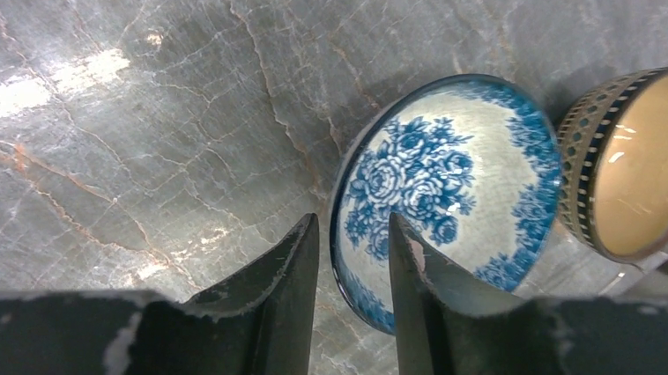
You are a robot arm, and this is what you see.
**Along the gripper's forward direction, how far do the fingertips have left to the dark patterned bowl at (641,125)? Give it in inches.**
3.6 inches in the pointing direction.

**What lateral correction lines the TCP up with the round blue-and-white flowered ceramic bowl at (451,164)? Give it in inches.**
Approximately 2.1 inches to the right.

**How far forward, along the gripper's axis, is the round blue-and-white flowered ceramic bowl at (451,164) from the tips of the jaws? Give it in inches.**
2.2 inches forward.

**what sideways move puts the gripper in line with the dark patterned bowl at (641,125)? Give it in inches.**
Just about 7.0 inches to the right.

